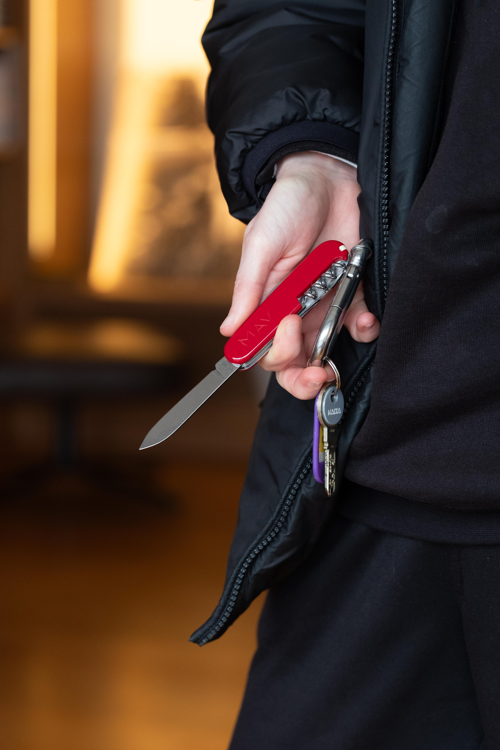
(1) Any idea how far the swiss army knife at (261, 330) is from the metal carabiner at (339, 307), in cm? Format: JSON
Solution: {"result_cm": 4.5}
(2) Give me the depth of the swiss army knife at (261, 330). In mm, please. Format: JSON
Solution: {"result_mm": 618}
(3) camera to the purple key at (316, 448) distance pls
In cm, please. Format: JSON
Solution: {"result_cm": 60.5}
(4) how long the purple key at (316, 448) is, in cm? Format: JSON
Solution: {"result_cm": 4.9}
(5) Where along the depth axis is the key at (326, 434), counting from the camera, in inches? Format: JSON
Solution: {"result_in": 23.7}
